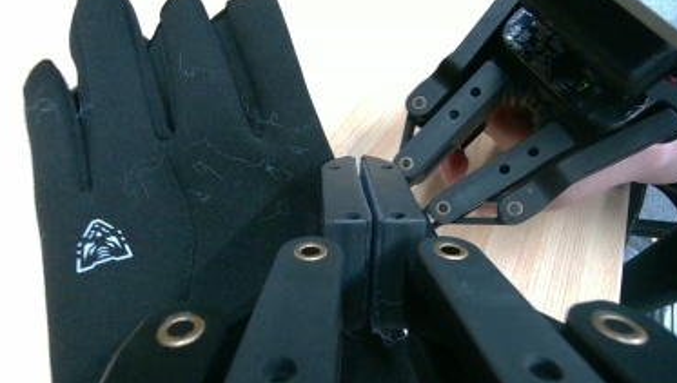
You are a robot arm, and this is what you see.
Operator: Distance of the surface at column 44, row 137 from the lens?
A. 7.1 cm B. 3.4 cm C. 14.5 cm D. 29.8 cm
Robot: C
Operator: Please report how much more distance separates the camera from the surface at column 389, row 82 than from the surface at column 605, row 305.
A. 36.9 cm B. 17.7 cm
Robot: B
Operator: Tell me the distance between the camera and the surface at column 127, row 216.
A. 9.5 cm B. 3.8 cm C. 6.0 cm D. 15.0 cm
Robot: D
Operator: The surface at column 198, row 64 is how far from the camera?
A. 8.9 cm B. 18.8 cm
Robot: B
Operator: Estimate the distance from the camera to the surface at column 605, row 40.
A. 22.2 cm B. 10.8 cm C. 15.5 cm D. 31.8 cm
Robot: B
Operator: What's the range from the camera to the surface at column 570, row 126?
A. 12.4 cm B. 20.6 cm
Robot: A
